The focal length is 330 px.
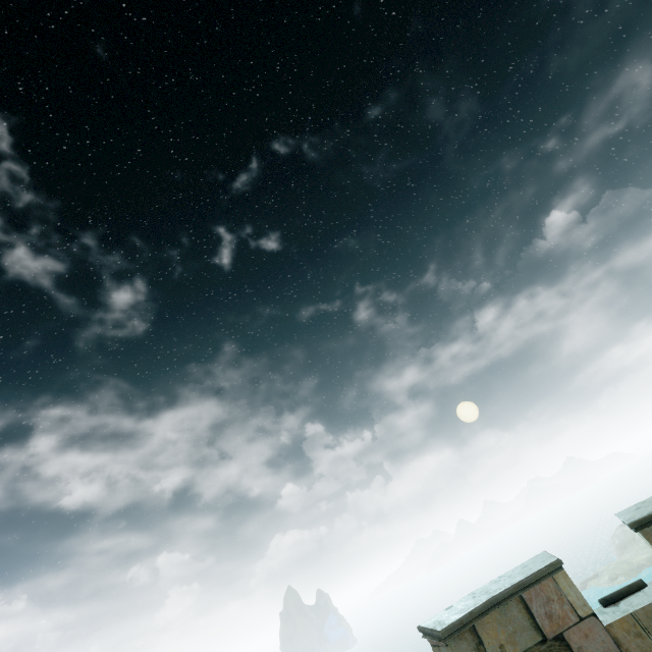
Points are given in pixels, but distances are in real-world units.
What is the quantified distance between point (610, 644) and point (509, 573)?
1390mm

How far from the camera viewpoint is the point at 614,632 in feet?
16.0

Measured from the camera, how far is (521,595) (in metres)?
5.27

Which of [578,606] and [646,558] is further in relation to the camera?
[646,558]

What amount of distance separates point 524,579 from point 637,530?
1966 millimetres

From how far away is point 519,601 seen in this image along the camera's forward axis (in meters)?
5.23

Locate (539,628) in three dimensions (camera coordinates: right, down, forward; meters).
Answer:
(3.29, 4.65, 5.02)

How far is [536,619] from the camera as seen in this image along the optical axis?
5.08 meters

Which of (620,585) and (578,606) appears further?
(620,585)

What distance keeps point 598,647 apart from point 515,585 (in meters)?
1.18

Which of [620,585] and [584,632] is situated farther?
[620,585]

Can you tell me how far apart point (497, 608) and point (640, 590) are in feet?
7.70

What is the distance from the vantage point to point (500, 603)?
524 centimetres

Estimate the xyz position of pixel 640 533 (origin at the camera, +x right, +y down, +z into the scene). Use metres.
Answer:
(5.05, 3.33, 5.24)

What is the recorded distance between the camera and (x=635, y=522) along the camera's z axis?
524 cm

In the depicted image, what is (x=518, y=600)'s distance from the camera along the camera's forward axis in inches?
206

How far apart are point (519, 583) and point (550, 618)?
21.9 inches

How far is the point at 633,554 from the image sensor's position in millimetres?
74062

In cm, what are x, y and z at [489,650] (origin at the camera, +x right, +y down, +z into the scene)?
(243, 483, 485)

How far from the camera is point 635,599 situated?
5.13 metres

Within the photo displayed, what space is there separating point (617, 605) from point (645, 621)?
41cm
